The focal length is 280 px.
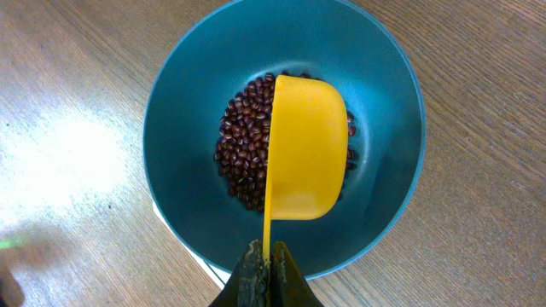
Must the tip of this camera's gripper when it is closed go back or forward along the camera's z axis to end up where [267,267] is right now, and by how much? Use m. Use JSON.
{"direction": "back", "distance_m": 0.018}

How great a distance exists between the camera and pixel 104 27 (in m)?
0.332

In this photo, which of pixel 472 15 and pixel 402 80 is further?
pixel 472 15

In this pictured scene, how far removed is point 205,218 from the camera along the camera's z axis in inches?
7.57

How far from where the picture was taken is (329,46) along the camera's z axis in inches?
7.43

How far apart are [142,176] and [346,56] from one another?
0.241m

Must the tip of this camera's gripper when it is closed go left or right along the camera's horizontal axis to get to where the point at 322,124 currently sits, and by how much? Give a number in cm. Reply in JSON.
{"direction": "right", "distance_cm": 2.0}

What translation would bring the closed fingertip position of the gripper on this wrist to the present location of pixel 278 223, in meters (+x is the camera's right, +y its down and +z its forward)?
(0.006, 0.017, 0.110)

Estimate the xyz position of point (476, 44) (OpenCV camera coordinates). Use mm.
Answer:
(167, -88, 223)

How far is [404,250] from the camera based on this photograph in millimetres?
226

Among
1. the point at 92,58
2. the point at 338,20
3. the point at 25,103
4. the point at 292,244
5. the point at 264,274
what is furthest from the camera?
the point at 25,103

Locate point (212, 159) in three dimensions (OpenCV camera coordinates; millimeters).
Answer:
(-47, 5, 227)

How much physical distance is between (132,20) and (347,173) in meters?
0.299

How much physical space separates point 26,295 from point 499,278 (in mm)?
497

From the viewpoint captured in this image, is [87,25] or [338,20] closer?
[338,20]

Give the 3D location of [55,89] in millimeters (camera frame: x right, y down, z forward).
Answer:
(-273, -80, 347)

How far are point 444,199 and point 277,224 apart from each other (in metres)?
0.136

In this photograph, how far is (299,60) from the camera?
21.3cm

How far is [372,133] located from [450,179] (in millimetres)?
85

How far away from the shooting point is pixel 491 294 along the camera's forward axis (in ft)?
0.682

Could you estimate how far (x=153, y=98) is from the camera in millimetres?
184

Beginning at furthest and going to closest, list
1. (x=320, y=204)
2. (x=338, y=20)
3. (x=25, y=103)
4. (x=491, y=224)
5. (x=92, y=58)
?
(x=25, y=103), (x=92, y=58), (x=491, y=224), (x=338, y=20), (x=320, y=204)

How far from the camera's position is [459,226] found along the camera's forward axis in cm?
21.7

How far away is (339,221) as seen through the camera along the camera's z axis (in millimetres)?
191

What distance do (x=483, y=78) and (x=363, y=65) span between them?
120 millimetres

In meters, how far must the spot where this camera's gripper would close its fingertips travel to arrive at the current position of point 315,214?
0.025

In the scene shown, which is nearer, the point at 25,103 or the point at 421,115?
the point at 421,115
